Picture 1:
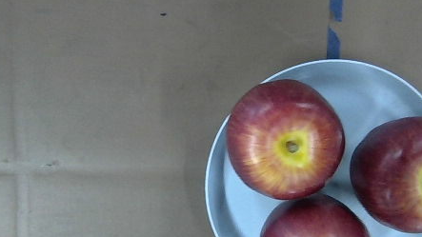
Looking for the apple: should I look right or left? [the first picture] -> right
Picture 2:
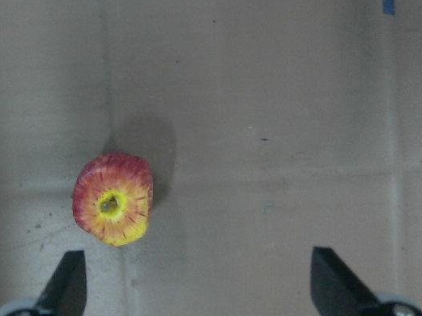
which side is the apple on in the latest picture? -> left
